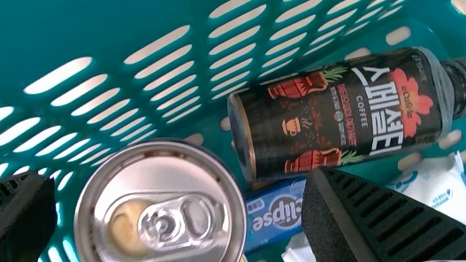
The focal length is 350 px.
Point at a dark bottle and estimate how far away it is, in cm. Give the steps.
Location: (368, 107)
Edge pixels: (350, 60), (371, 157)
Span in the image = sqrt((371 - 350)^2 + (157 - 60)^2) = 99 px
True span: about 5.9 cm
Distance = focal length * true span / span in the image = 350 * 5.9 / 99 = 20.9 cm
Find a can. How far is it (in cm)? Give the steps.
Location: (160, 215)
Edge pixels: (78, 253), (242, 200)
Span in the image = sqrt((242 - 78)^2 + (253 - 200)^2) = 172 px
True span: about 5.4 cm
Distance = focal length * true span / span in the image = 350 * 5.4 / 172 = 11.0 cm
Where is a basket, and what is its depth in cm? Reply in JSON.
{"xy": [70, 52], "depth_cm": 9.6}
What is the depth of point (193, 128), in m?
0.258
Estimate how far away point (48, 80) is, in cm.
10.5
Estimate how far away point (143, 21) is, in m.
0.101
